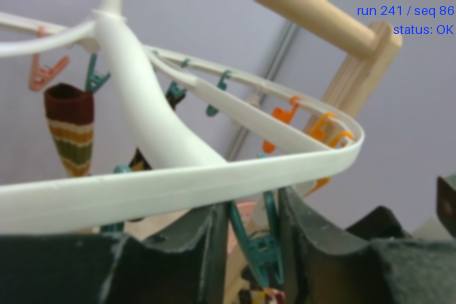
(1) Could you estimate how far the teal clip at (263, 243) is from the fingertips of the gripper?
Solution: About 3.0 cm from the teal clip at (263, 243).
